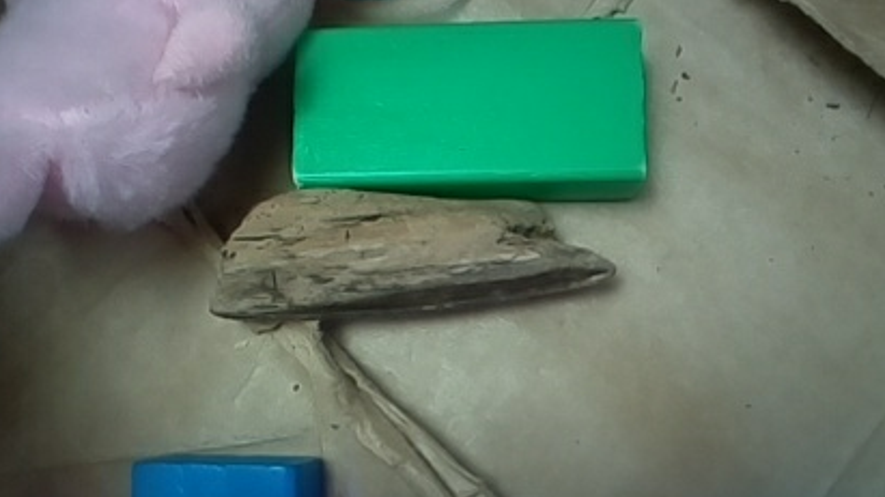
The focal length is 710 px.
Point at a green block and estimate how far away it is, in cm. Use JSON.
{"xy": [455, 110], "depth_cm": 12.8}
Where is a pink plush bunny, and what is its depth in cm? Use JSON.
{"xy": [104, 91], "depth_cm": 10.5}
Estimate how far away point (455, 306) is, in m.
0.137
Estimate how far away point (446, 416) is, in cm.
13.6
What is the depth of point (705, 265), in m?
0.135
